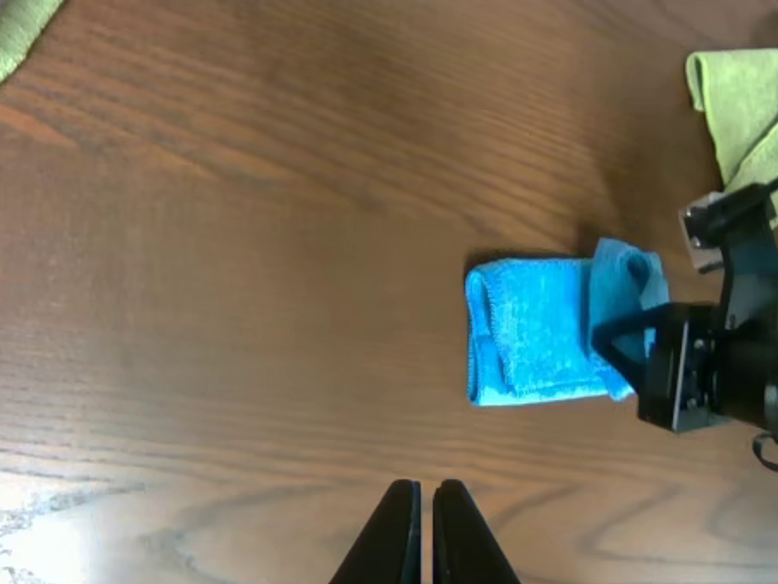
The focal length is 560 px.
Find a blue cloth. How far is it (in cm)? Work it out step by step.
Pixel: (540, 301)
Edges: (564, 260), (571, 397)
Apparent size = sqrt((571 - 564)^2 + (397 - 260)^2) = 137 px
Physical size: about 9.8 cm
Distance = focal length * physical size / apparent size = 560 * 9.8 / 137 = 40.1 cm
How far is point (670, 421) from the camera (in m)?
0.29
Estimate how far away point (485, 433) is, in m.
0.40
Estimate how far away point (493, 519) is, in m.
0.41
